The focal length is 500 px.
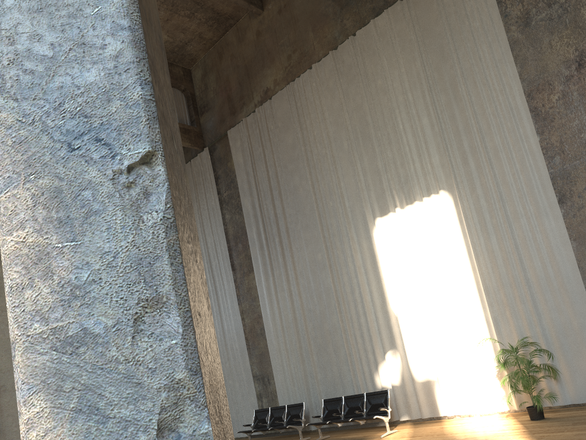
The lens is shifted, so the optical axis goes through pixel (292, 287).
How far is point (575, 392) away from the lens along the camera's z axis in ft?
27.6

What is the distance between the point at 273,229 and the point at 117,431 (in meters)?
12.7

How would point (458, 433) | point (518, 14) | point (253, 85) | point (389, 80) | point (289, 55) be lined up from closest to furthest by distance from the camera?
point (458, 433)
point (518, 14)
point (389, 80)
point (289, 55)
point (253, 85)

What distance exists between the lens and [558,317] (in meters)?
8.61

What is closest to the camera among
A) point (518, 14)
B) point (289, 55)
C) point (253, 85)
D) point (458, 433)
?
point (458, 433)

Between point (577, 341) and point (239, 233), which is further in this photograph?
point (239, 233)

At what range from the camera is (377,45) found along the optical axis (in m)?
11.0

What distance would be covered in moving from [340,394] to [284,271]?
3.42m

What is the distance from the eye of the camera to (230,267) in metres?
14.6

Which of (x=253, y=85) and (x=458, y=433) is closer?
(x=458, y=433)

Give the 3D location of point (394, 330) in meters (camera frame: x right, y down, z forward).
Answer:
(2.18, 0.92, 10.81)

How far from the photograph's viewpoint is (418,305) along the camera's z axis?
1047cm

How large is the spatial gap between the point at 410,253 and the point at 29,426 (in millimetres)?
10088

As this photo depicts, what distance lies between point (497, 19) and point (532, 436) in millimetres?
7348

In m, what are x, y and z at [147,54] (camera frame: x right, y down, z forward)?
(-0.29, -0.47, 1.01)

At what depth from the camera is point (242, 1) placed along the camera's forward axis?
43.2ft

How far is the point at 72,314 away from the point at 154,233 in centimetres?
20

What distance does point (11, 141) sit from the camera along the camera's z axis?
95 cm

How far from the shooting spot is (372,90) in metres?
11.1

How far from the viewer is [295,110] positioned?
12.7 m

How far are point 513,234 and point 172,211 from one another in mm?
9172

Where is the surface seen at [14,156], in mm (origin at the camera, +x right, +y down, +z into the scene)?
(-522, -246, 942)

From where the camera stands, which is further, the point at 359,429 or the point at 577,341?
the point at 359,429
